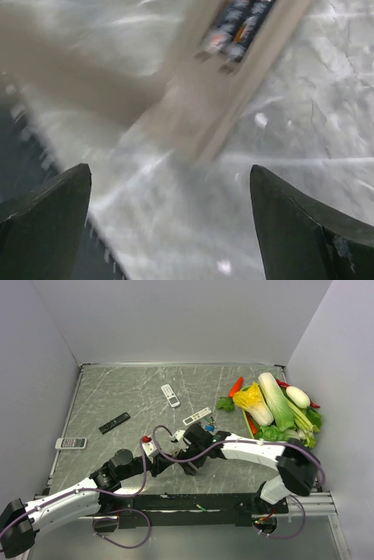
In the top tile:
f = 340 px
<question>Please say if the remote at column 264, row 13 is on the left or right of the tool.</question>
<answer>right</answer>
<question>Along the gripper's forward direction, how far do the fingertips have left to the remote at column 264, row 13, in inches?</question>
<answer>2.2</answer>
